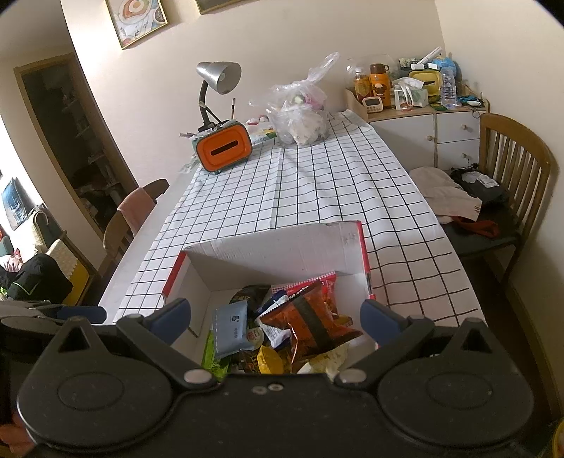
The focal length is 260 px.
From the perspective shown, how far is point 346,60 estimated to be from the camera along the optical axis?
0.972 meters

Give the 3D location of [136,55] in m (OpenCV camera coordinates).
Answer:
(-0.717, -0.933, 0.939)

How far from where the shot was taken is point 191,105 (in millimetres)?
1134

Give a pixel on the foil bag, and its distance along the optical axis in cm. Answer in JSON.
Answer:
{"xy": [314, 317], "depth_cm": 26.2}

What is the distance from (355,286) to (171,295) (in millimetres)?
275

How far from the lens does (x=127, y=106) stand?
3.648 ft

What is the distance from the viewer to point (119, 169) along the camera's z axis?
2667 millimetres

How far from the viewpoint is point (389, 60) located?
3.058 feet

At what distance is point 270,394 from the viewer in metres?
0.051

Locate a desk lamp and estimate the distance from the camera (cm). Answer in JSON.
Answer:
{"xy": [217, 79], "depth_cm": 81.0}

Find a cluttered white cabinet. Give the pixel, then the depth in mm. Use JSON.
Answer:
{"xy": [434, 130], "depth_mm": 860}

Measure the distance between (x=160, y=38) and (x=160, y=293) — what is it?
3.941ft

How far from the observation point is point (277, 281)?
0.431 metres

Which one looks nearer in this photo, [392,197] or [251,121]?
[392,197]

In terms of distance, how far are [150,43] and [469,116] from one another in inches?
59.12

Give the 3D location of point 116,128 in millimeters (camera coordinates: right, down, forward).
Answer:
(-914, -632, 1186)

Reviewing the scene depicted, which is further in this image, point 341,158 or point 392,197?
point 341,158

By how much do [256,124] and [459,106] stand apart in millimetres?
914

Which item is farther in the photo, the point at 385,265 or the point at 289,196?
the point at 289,196

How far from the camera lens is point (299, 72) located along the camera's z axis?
1036mm
